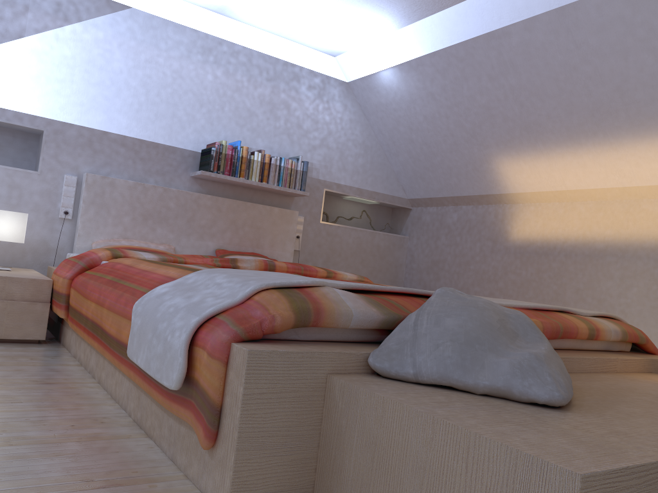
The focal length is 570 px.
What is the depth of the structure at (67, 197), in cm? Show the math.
Opposite edges: (71, 175), (65, 218)
Real size ≈ 29.0 cm
Apparent size = √((71 − 65)² + (218 − 175)²) = 43 px
Distance from the camera = focal length × real size ÷ apparent size = 570 × 29.0 ÷ 43 = 384.4 cm
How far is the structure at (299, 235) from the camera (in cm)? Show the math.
Opposite edges: (301, 216), (297, 250)
Real size ≈ 29.3 cm
Apparent size = √((301 − 297)² + (250 − 216)²) = 34 px
Distance from the camera = focal length × real size ÷ apparent size = 570 × 29.3 ÷ 34 = 491.2 cm
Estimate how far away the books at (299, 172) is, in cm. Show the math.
Opposite edges: (298, 155), (304, 191)
Real size ≈ 29.1 cm
Apparent size = √((304 − 298)² + (191 − 155)²) = 36 px
Distance from the camera = focal length × real size ÷ apparent size = 570 × 29.1 ÷ 36 = 460.8 cm
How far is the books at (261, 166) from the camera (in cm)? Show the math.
Opposite edges: (260, 150), (260, 182)
Real size ≈ 25.2 cm
Apparent size = 182 − 150 = 32 px
Distance from the camera = focal length × real size ÷ apparent size = 570 × 25.2 ÷ 32 = 448.9 cm
